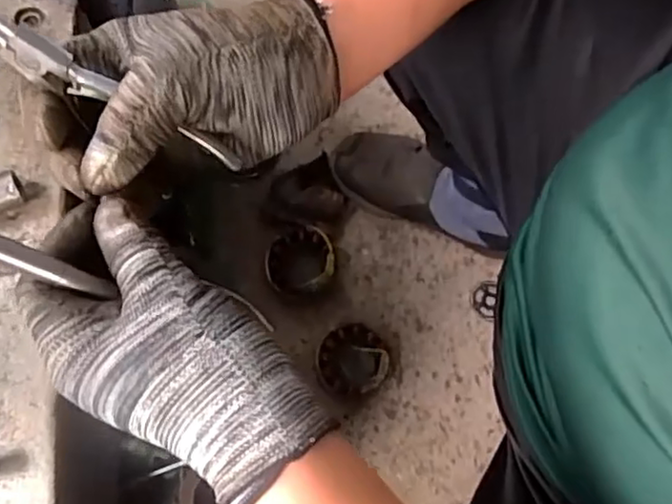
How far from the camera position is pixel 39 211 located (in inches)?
15.27

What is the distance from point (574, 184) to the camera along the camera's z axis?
1.295 ft

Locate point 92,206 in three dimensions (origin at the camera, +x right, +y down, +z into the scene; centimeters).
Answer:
(-11.2, -2.1, 30.0)

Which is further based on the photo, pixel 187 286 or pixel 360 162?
pixel 360 162

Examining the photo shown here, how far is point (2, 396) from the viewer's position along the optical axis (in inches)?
13.94

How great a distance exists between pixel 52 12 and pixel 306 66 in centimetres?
22.3

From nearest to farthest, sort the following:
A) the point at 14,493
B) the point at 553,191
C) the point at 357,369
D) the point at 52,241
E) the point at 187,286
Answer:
the point at 187,286 → the point at 52,241 → the point at 14,493 → the point at 553,191 → the point at 357,369

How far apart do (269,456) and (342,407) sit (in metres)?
0.54

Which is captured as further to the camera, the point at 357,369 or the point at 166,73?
the point at 357,369

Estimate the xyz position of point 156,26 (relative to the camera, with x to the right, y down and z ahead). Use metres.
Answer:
(-0.082, -0.103, 0.297)

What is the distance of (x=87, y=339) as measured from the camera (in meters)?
0.27

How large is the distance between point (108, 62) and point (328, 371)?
537 mm

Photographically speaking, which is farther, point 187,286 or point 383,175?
point 383,175

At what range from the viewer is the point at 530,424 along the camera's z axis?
43.2 cm

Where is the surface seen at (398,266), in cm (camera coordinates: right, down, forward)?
(7.9, 1.9, 85.9)

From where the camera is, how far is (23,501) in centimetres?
34.0

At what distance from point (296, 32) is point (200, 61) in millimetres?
51

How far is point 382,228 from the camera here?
87.3 cm

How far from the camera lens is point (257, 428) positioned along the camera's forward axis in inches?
10.14

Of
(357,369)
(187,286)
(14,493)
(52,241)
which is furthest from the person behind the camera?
(357,369)

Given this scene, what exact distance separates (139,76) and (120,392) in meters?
0.13

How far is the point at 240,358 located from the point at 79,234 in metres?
0.10

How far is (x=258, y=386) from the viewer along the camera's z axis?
0.26 metres
